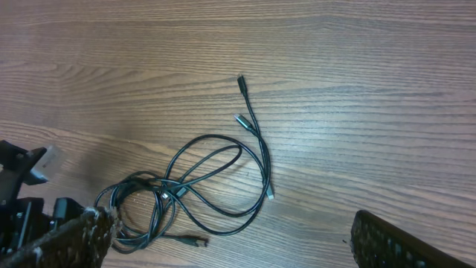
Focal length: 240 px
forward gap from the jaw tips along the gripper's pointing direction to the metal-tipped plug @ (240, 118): 10.1 inches.
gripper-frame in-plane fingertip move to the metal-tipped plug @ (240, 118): Right: 0.2 inches and down: 2.2 inches.
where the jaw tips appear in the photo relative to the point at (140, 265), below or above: Above.
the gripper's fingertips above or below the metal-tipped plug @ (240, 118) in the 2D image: Below.
